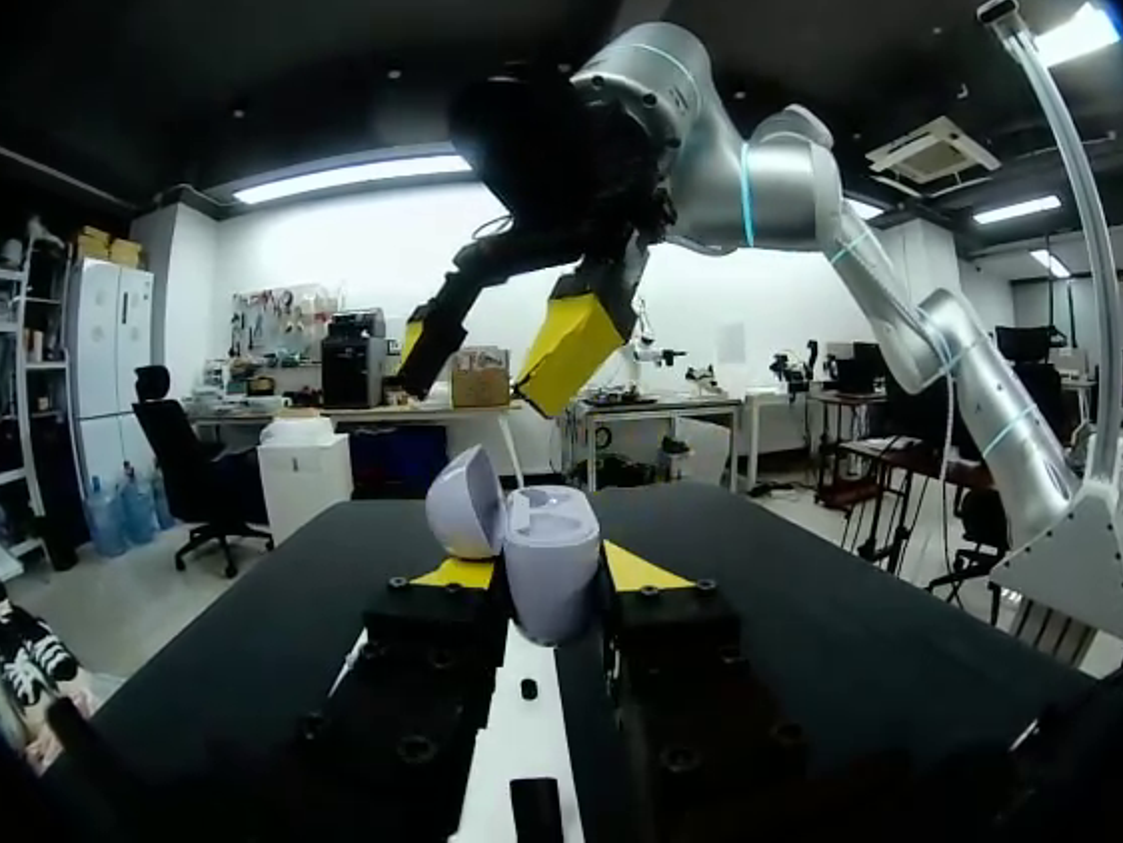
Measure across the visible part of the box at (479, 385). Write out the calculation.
True size ≈ 34.2 cm
Edge pixels: (479, 348), (479, 406)
Size in the image = 406 − 348 = 58 px
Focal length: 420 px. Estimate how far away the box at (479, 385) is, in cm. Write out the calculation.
Distance from the camera = focal length × true size / size in the image = 420 × 34.2 / 58 = 247.7 cm
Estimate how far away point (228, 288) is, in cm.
285.9
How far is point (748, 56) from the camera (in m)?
2.212
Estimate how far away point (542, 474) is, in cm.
321.7
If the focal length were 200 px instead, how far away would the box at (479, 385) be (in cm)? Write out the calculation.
Distance from the camera = focal length × true size / size in the image = 200 × 34.2 / 58 = 117.9 cm
